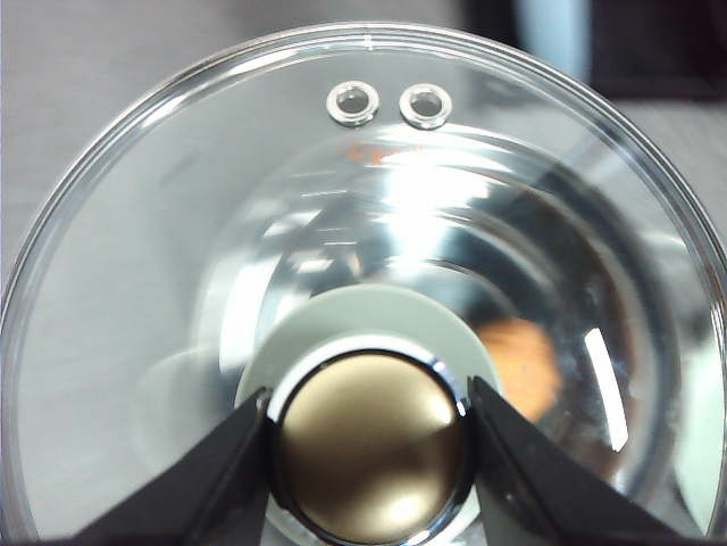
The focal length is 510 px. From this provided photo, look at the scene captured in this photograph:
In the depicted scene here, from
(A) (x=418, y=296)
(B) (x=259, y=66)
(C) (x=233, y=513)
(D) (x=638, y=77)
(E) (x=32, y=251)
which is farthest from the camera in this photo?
(D) (x=638, y=77)

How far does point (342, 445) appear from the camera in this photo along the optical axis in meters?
0.094

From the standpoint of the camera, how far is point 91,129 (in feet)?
1.379

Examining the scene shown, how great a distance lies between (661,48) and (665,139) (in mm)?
76

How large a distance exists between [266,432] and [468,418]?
0.038m

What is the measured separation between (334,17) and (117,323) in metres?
0.302

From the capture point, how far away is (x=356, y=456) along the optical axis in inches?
3.70

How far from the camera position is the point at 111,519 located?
0.217 feet

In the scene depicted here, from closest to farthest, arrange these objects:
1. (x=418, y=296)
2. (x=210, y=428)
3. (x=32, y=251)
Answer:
(x=418, y=296), (x=32, y=251), (x=210, y=428)

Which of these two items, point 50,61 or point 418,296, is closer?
point 418,296

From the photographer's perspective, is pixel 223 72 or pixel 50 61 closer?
pixel 223 72

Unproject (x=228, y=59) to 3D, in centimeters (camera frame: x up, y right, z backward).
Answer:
(7.2, -5.1, -17.6)

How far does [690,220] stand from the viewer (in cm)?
17.3

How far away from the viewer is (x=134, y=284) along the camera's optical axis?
387 mm

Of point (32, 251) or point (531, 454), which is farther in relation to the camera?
point (32, 251)

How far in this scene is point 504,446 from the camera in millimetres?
83

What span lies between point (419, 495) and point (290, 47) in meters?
0.152

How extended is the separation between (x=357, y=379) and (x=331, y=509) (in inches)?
0.90

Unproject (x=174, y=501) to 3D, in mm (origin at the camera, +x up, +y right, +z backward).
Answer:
(-31, -28, -70)

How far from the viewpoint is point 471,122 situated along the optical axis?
190 millimetres

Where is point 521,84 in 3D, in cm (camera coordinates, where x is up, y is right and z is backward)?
(6.6, 5.1, -18.3)

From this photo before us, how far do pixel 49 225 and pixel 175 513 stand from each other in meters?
0.129

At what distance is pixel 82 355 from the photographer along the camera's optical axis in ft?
1.282
